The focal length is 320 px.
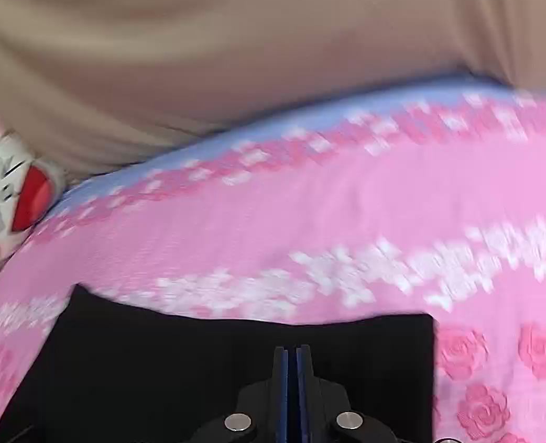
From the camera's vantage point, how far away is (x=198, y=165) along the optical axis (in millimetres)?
546

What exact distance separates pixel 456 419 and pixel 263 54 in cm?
49.1

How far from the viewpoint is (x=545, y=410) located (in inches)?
4.09

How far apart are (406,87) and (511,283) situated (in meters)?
0.434

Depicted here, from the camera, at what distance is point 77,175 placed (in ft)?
2.502

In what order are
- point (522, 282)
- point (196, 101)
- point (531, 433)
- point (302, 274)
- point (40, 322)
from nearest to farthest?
point (531, 433) → point (522, 282) → point (302, 274) → point (40, 322) → point (196, 101)

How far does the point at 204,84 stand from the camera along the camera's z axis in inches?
19.59

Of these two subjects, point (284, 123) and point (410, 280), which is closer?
point (410, 280)

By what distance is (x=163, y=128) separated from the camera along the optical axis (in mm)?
612

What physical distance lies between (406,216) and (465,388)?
0.534 ft

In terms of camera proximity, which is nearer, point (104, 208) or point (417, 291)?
point (417, 291)

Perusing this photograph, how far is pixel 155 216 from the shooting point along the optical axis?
442 millimetres

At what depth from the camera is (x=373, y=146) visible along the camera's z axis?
38.9 cm

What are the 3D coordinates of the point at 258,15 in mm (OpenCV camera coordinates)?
(-25, -299, 397)

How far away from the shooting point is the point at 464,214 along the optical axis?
245 millimetres

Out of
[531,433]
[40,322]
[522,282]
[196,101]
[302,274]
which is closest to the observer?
[531,433]

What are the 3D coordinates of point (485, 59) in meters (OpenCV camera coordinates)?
(0.337, -0.288, 0.403)

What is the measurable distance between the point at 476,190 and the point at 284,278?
7.88 inches

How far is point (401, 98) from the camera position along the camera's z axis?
1.567 feet

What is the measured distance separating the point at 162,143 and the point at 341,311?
56.8 cm

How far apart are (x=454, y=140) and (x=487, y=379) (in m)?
0.308

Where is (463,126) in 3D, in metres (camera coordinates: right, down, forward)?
(0.252, -0.139, 0.372)

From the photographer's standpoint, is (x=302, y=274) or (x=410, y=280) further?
(x=302, y=274)
